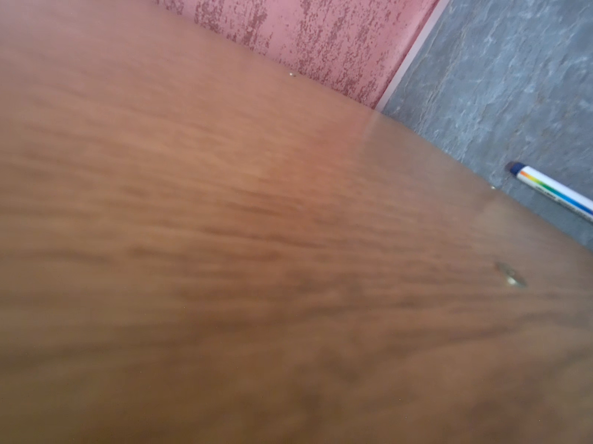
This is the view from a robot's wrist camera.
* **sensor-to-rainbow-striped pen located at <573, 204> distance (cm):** 17.1
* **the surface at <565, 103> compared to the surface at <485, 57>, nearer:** surface at <565, 103>
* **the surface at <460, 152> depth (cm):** 24.5
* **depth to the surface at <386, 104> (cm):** 33.3
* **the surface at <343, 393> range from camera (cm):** 3.0
